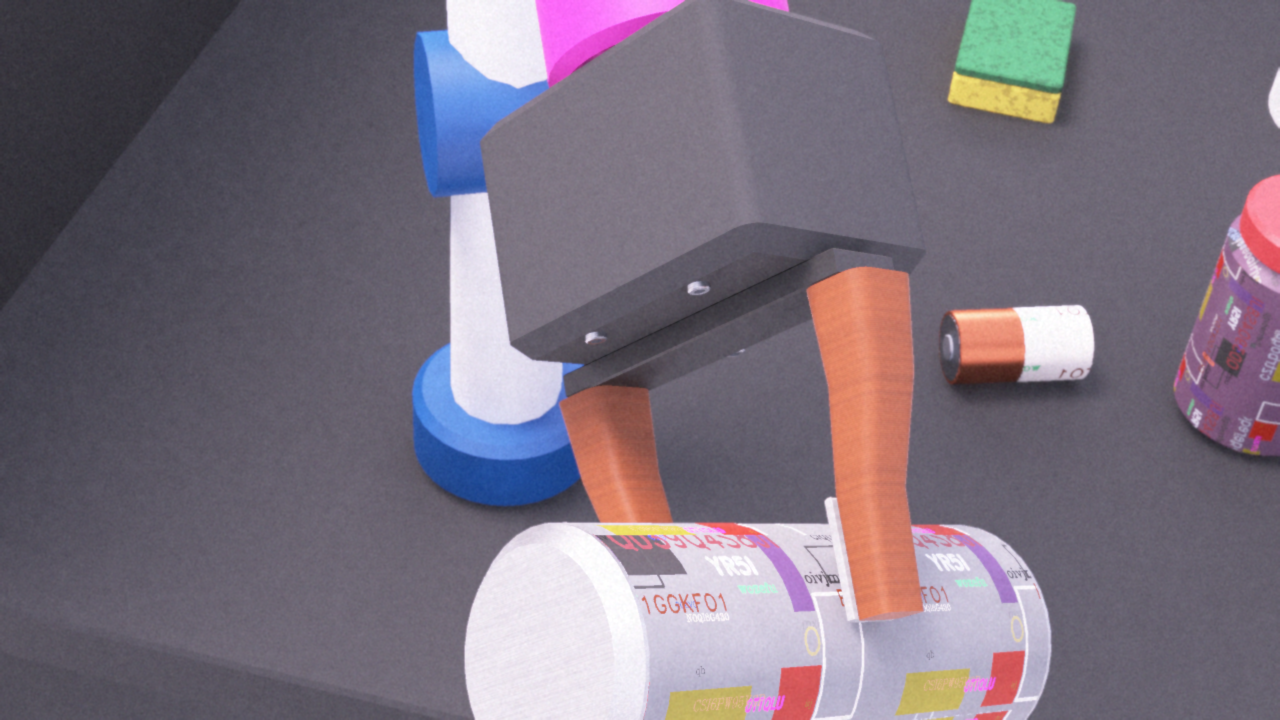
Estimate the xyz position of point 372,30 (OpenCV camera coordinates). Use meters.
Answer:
(-0.147, -0.181, 1.007)

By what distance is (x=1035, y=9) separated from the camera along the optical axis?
1.021 metres

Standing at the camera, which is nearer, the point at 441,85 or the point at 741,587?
the point at 741,587

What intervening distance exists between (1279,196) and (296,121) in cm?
48.0

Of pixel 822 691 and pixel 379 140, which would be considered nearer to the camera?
pixel 822 691

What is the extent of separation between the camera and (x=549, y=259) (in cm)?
41.4

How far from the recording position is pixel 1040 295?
2.877 feet

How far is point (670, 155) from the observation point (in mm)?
387

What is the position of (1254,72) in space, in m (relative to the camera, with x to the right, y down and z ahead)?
(0.347, -0.163, 1.036)

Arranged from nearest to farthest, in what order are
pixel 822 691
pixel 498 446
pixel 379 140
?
pixel 822 691
pixel 498 446
pixel 379 140

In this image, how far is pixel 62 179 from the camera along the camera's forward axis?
853 mm

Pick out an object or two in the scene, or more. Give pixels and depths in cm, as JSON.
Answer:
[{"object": "can", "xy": [747, 628], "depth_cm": 35.3}]

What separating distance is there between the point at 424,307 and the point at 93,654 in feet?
0.735

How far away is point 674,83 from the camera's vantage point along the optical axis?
0.387 metres

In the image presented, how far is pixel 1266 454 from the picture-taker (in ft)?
2.614

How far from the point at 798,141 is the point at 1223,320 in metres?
0.441

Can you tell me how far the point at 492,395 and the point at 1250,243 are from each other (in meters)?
0.316

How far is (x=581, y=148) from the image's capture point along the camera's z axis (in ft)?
1.339
